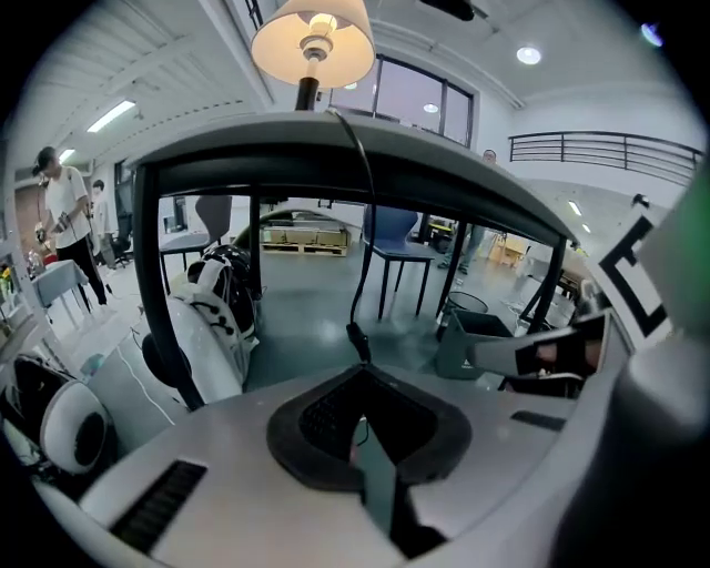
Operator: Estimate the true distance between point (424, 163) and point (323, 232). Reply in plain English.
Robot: It's about 2.07 metres.
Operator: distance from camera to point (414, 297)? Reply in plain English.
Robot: Point (414, 297) sits about 1.40 metres away.
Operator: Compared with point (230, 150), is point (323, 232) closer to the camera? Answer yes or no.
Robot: No
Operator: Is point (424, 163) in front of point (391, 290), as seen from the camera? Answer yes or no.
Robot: Yes
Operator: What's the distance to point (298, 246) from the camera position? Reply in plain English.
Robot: Depth: 2.11 metres.
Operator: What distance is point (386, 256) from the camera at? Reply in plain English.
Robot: 0.94 metres or so.
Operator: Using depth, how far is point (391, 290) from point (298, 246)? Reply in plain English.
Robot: About 1.35 metres apart.
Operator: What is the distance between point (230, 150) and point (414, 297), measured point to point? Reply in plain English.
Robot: The distance is about 1.44 metres.
